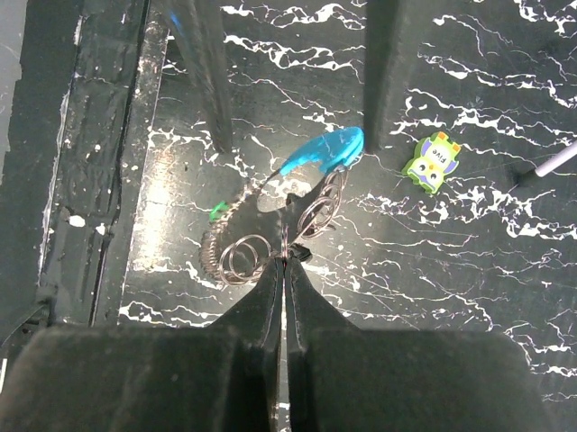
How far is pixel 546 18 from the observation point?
0.466 m

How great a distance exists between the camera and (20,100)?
1.293 feet

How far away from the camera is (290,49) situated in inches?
16.82

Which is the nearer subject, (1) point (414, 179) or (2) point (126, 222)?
(2) point (126, 222)

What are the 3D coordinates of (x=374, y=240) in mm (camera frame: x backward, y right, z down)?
(-465, 112, 28)

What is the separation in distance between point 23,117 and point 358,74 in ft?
1.298

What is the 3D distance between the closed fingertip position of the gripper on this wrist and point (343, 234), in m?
0.318

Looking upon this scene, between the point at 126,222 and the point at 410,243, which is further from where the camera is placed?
the point at 410,243

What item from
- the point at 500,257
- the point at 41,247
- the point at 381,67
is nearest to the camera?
the point at 381,67

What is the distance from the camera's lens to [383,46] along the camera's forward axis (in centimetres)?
10.5

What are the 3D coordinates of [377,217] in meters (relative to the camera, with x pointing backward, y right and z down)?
(-0.462, 0.115, -0.003)

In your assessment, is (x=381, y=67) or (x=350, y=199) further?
(x=350, y=199)

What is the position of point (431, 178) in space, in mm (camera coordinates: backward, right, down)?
(-448, 181, -52)

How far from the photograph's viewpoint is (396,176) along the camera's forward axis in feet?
1.510

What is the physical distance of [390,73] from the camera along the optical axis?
0.348ft

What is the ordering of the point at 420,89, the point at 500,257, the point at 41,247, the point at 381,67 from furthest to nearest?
1. the point at 500,257
2. the point at 420,89
3. the point at 41,247
4. the point at 381,67

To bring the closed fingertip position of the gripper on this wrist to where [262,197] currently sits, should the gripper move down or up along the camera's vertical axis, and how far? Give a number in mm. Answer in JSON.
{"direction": "up", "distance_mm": 47}

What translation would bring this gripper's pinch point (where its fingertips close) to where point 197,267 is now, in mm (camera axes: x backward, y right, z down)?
(-289, -111, 40)

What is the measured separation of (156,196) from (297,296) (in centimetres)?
36.6

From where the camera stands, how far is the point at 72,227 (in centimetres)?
41.8

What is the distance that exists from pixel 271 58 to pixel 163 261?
280 mm

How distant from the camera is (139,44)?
1.342 ft

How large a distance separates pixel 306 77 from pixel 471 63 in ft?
0.722

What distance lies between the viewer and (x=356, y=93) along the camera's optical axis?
0.443 m

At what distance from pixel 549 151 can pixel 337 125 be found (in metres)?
0.305

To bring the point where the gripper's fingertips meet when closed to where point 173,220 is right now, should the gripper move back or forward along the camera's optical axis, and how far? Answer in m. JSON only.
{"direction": "forward", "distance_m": 0.280}

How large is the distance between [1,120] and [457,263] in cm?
58.9
